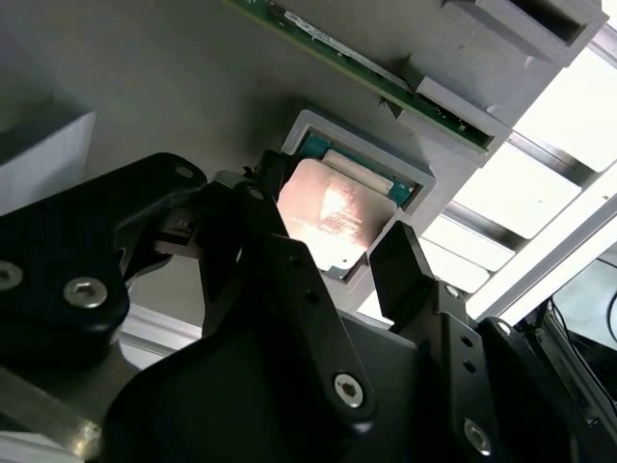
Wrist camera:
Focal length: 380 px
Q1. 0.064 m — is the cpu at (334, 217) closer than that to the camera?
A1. no

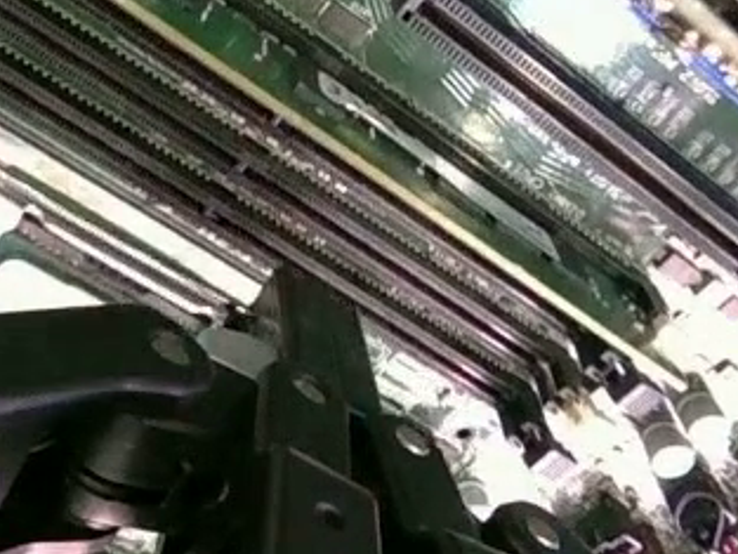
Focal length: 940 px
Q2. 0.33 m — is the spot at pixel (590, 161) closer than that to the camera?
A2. yes

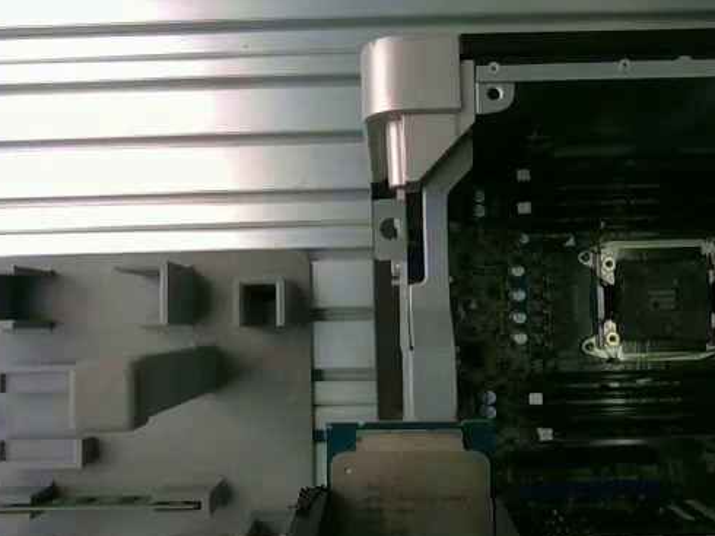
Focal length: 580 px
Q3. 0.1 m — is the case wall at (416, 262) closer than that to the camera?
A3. no

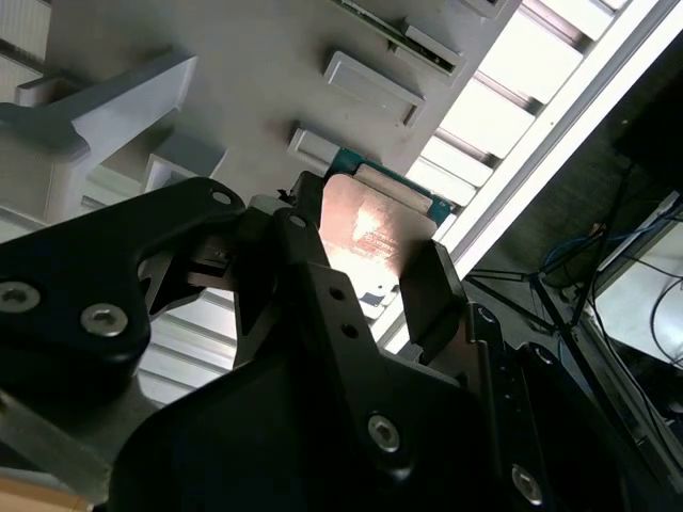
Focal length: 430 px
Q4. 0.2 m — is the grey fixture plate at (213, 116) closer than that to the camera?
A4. no

